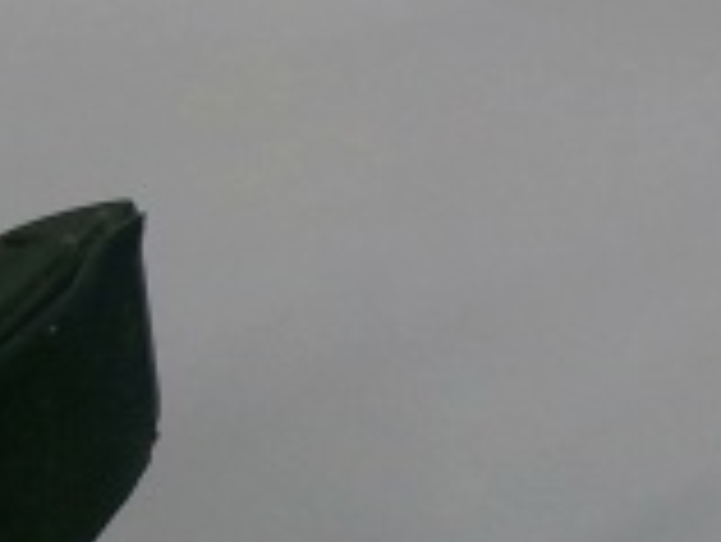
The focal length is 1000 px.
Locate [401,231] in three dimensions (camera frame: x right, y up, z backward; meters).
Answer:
(0.010, 0.009, -0.229)

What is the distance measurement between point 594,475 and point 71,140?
15.7 cm

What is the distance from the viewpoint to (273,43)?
288mm

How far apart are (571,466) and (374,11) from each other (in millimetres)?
168

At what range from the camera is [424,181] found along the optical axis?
24.1 centimetres

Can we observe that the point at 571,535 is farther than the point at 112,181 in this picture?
No

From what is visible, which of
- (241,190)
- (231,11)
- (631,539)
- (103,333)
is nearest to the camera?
(103,333)

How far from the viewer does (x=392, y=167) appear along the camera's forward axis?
0.806 feet

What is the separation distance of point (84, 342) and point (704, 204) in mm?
179

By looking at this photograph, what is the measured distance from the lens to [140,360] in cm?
9.0

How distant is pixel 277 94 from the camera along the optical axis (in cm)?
27.1

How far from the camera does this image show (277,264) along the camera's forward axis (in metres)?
0.22

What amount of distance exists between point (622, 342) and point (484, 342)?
0.03 meters

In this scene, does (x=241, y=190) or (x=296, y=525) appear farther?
(x=241, y=190)

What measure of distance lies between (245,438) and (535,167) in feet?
0.32

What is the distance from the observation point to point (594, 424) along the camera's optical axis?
0.614 feet

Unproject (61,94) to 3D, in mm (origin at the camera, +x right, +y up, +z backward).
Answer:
(-78, 48, -276)

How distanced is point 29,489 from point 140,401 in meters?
0.01

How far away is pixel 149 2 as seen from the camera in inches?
12.15

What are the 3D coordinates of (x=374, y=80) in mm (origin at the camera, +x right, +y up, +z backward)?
(4, 52, -273)

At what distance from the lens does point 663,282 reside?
8.32 inches

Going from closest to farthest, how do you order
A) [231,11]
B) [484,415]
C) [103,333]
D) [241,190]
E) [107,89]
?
1. [103,333]
2. [484,415]
3. [241,190]
4. [107,89]
5. [231,11]

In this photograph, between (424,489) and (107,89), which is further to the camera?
(107,89)
